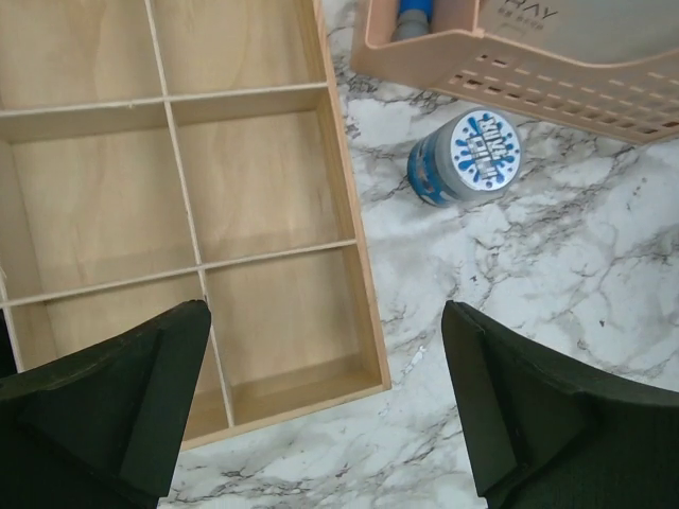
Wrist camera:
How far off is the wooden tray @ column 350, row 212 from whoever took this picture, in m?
I'd say 0.30 metres.
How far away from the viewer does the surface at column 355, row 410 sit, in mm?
Approximately 346 millimetres.
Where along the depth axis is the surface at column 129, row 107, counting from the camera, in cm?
26 centimetres from the camera.
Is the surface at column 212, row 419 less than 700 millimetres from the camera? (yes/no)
yes
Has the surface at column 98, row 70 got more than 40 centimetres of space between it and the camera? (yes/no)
no
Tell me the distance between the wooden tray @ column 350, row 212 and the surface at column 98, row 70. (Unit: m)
Close to 0.21 metres.
